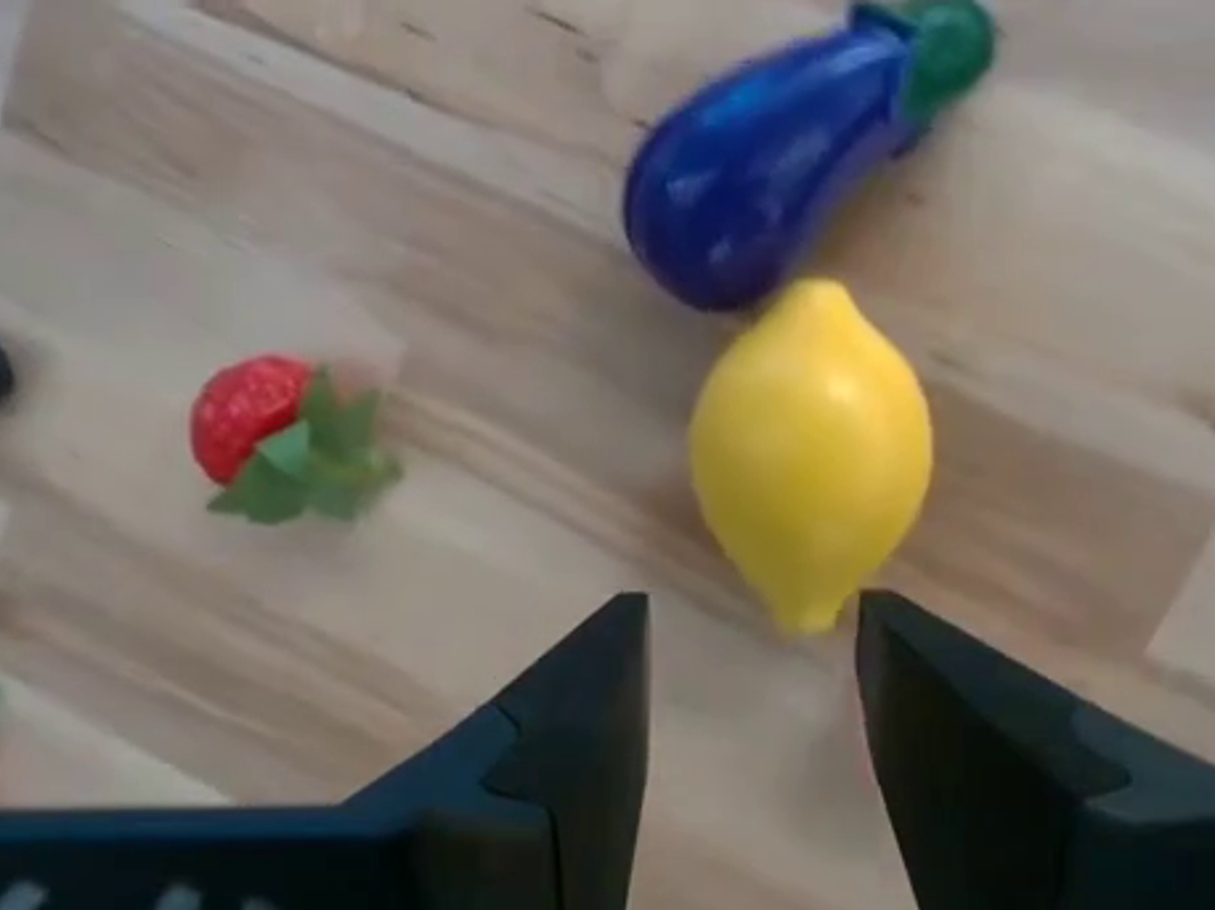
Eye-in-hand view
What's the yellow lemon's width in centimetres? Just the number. 4.6
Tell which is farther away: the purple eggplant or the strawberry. strawberry
